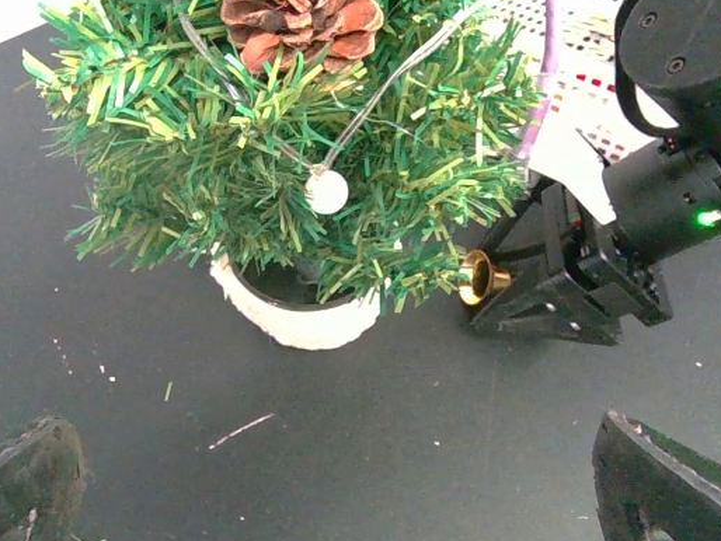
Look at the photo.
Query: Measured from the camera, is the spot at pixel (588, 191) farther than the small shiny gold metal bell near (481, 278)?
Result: no
